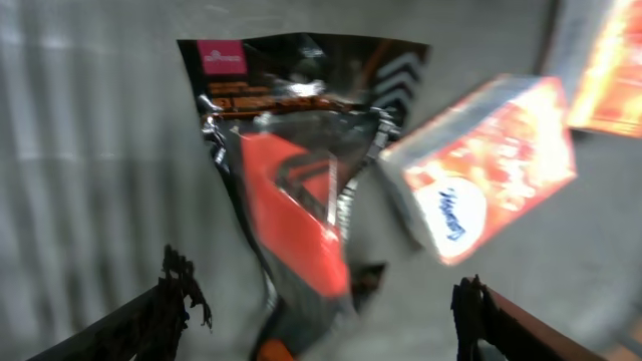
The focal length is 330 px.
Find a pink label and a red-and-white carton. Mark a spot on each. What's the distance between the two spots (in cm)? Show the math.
Pink label: pixel (222, 57), depth ≈ 12.1 cm
Red-and-white carton: pixel (482, 170), depth ≈ 13.0 cm
Offset in the image plane ≈ 11.0 cm
Depth offset = 13.0 - 12.1 = 0.9 cm
Total distance = √(offset in the image plane² + depth offset²) = √(11.0² + 0.9²) = 11.0 cm
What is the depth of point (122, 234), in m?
0.129
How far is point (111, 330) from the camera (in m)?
0.064
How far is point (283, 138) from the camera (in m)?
0.123
